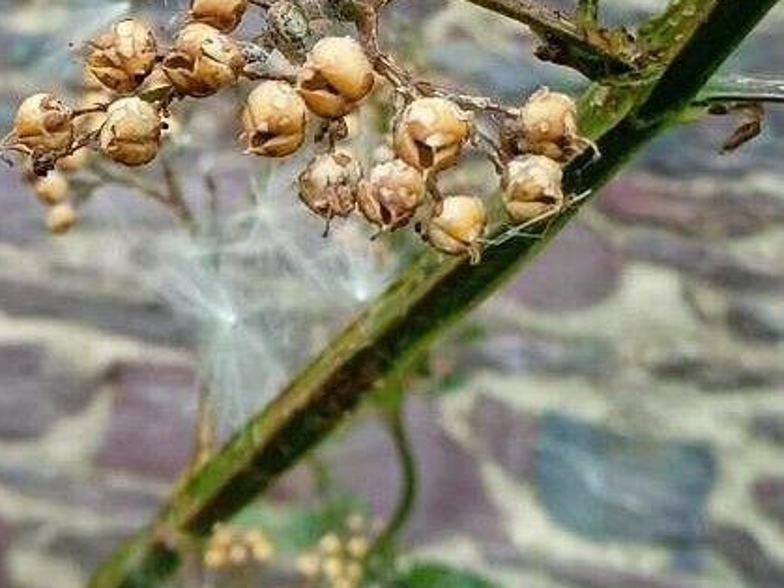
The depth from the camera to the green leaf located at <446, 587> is 652 mm.
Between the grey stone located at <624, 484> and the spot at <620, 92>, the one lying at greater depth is the grey stone located at <624, 484>.
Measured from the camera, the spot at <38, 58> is 1079 mm away.
